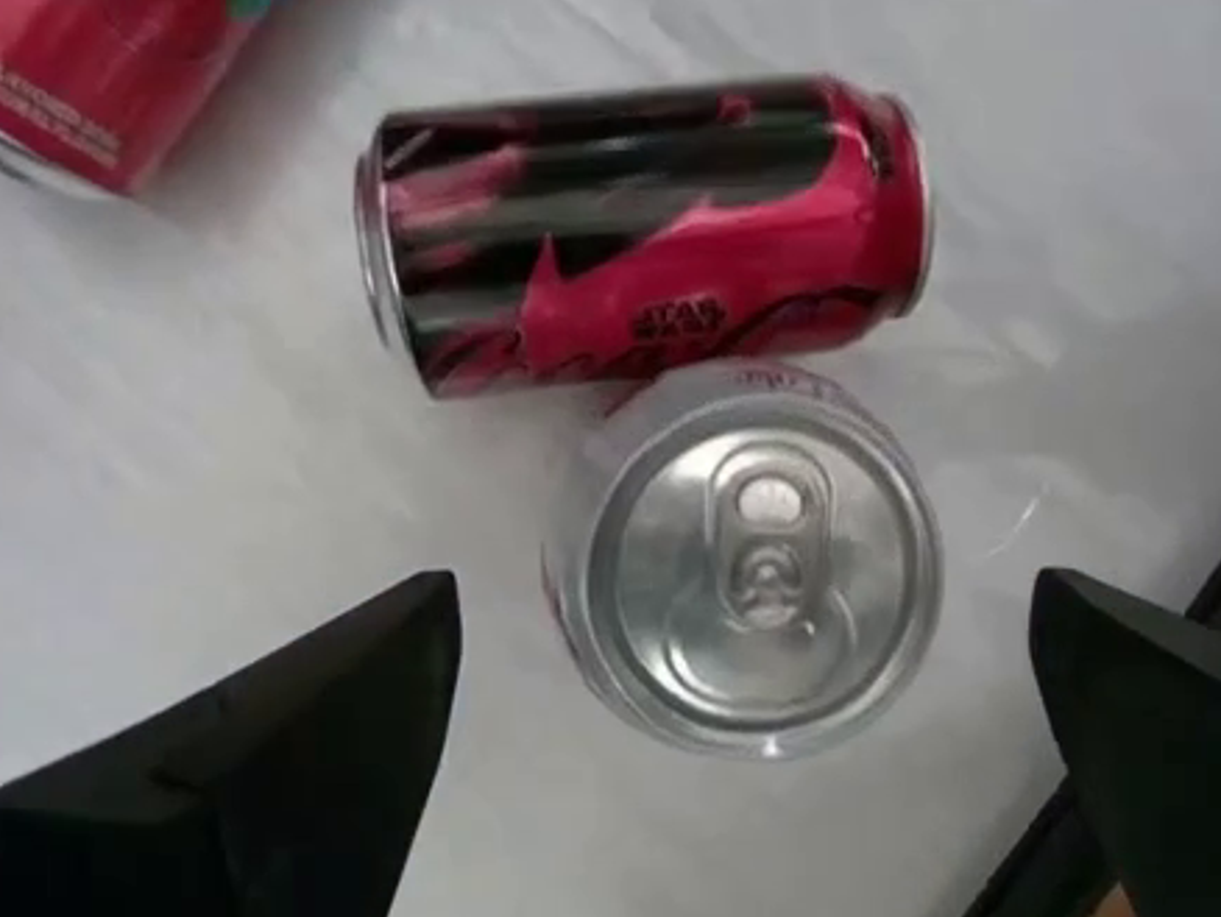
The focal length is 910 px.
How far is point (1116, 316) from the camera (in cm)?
26.4
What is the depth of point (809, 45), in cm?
25.0
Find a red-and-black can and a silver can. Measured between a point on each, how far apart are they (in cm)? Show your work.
Red-and-black can: pixel (611, 238), depth ≈ 18.2 cm
Silver can: pixel (779, 681), depth ≈ 14.9 cm
Offset across the image ≈ 8.6 cm
Depth offset = 18.2 - 14.9 = 3.3 cm
Distance = √(offset across the image² + depth offset²) = √(8.6² + 3.3²) = 9.2 cm
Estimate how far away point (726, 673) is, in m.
0.148
